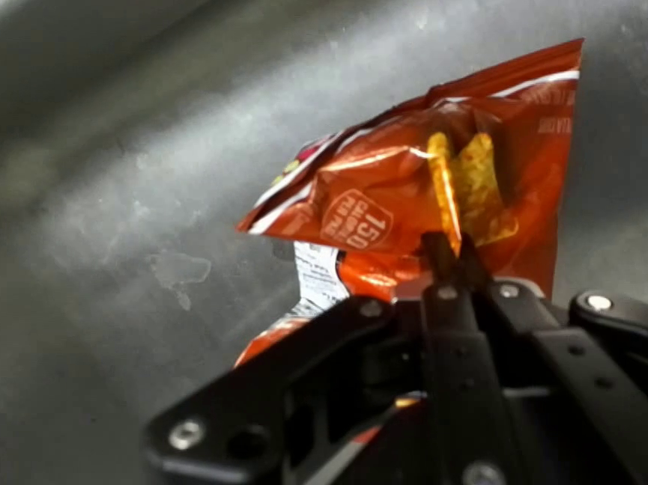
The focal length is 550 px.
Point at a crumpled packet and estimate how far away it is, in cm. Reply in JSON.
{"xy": [379, 171], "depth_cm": 15.7}
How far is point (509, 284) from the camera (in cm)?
12.9
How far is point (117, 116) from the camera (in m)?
0.270
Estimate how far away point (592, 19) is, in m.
0.227
